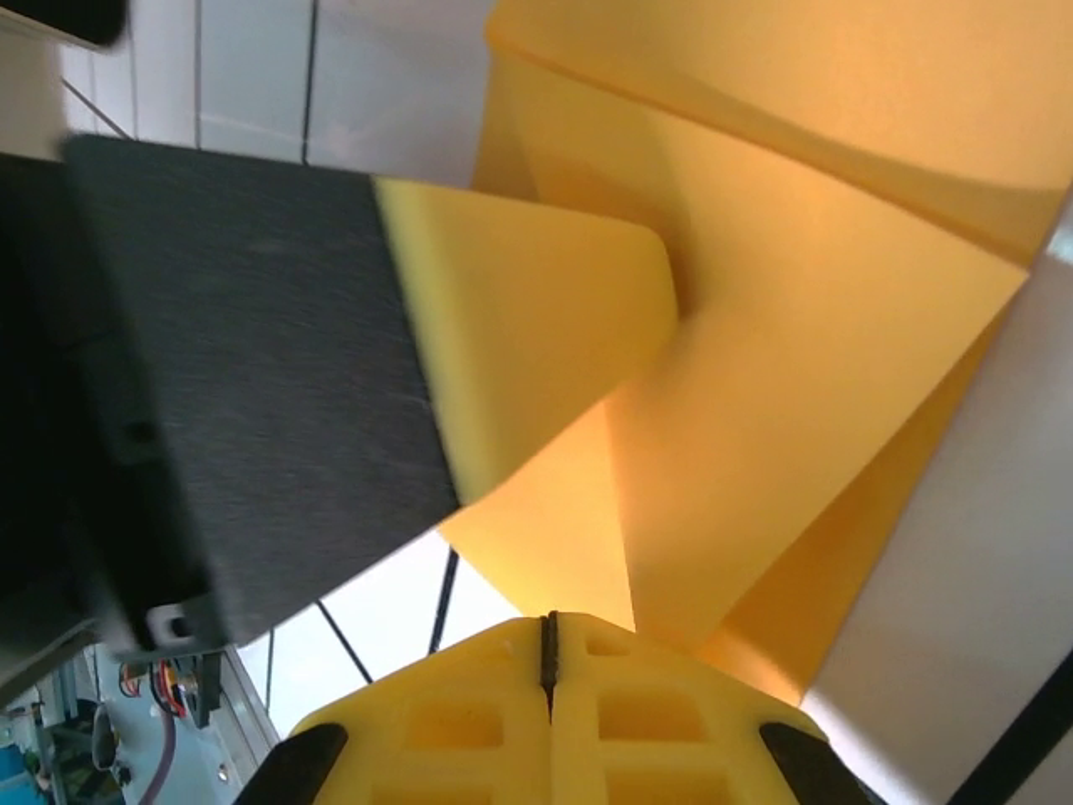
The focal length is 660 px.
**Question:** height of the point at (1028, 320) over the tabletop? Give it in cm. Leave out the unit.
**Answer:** 0.0

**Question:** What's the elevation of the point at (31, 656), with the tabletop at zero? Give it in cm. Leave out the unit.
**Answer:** 8.1

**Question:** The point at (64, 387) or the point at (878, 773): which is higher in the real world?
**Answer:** point at (64, 387)

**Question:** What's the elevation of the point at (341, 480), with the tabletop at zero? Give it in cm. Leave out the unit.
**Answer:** 5.3

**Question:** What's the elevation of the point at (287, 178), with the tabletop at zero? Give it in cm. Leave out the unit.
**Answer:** 5.6

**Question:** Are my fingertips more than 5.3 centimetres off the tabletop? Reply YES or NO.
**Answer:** NO.

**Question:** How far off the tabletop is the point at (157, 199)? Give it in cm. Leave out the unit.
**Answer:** 6.6

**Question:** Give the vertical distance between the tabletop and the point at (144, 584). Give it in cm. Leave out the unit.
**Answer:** 6.8

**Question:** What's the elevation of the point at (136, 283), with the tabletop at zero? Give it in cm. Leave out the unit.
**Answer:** 6.8

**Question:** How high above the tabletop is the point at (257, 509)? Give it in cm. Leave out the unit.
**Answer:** 6.0

